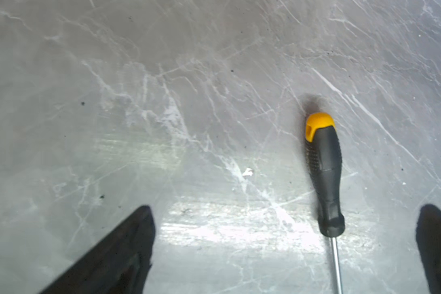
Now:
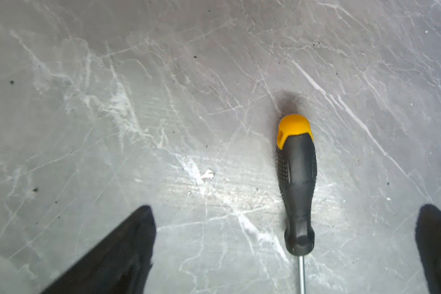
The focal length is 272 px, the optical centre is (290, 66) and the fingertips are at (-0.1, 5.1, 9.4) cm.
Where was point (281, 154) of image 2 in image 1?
[311, 146]
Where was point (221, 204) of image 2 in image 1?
[260, 198]
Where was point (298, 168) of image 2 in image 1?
[327, 156]
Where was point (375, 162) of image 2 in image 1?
[389, 151]
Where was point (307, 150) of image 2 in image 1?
[333, 140]
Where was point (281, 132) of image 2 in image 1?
[310, 127]
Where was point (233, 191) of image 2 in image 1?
[270, 185]
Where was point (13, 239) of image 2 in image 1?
[83, 244]
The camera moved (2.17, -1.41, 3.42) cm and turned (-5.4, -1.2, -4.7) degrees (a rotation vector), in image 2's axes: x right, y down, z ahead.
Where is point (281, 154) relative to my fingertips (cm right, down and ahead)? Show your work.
Same point in image 1: (311, 146)
Lens distortion: small
Corrected for the turn = (311, 146) rotated by (5.4, 1.2, 4.7) degrees = (311, 121)
Parallax in y = 121 - 154 = -33 px
Pixels from centre = 121 - 66 = 55 px
Depth = (focal length × move down - pixels from centre × move ahead) / parallax = (272 × (-1.41) - 55 × 3.42) / (-33) = (-383.52 - 188.1) / (-33) = -571.62 / (-33) = 17.3 cm
Right of the camera ≈ -0.6 cm
Down from the camera ≈ 5.2 cm
Offset = (right, down, depth) - fingertips = (-0.6, 5.2, 17.3) - (-0.1, 5.1, 9.4) = (-0.5, 0.1, 7.9) cm
If I closed now, would that point be between the fingertips? no
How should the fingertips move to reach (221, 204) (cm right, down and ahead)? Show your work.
Same point in image 1: (260, 198)
Lens distortion: small
Corrected for the turn = (260, 198) rotated by (5.4, 1.2, 4.7) degrees = (258, 165)
Parallax in y = 165 - 204 = -39 px
Pixels from centre = 165 - 66 = 99 px
Depth = (focal length × move down - pixels from centre × move ahead) / parallax = (272 × (-1.41) - 99 × 3.42) / (-39) = (-383.52 - 338.58) / (-39) = -722.1 / (-39) = 18.5 cm
Right of the camera ≈ -4.7 cm
Down from the camera ≈ 8.8 cm
Offset = (right, down, depth) - fingertips = (-4.7, 8.8, 18.5) - (-0.1, 5.1, 9.4) = (-4.6, 3.7, 9.1) cm
If I closed now, would that point be between the fingertips? no
